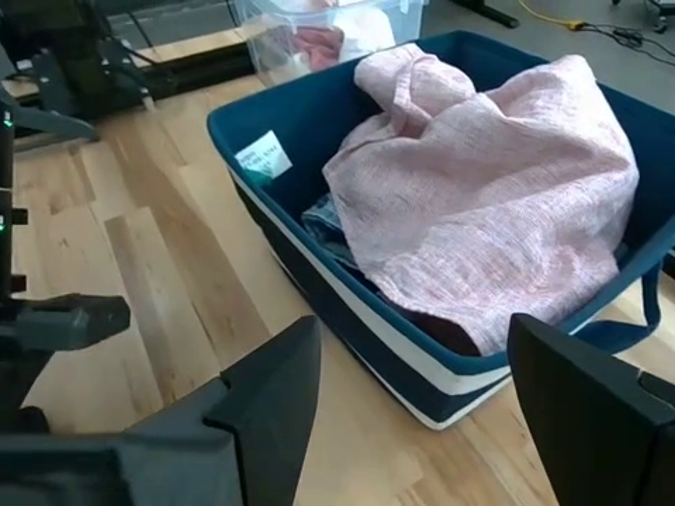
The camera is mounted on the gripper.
closer to viewer pixel <599, 270> vs the light pink cloth @ <484, 183> - Pixel <599, 270>
pixel <231, 85> distance from viewpoint - 67.3 centimetres
nearer to lens (pixel <179, 340> / pixel <535, 238>) - Pixel <535, 238>
pixel <551, 55>/pixel <436, 390> farther from lens - Pixel <551, 55>
pixel <357, 159> depth from viewpoint - 36.0 centimetres
the light pink cloth @ <484, 183> to pixel <436, 390> straight line - 14.9 centimetres
est. distance pixel <535, 238> to pixel <599, 270> - 4.6 centimetres
Euclidean pixel <179, 340>–pixel <551, 55> - 291.6 centimetres
